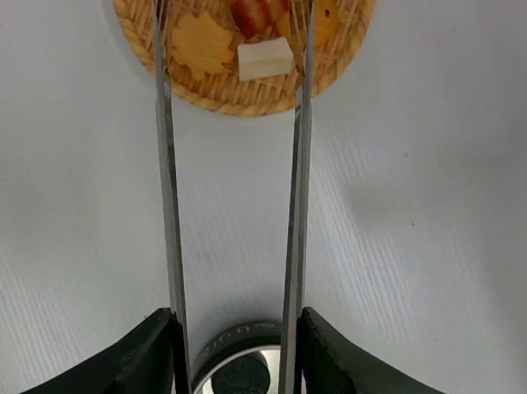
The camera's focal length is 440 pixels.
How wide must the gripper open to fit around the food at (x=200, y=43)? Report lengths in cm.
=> 4.3 cm.
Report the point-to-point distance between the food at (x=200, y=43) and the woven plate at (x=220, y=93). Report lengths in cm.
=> 3.4 cm.
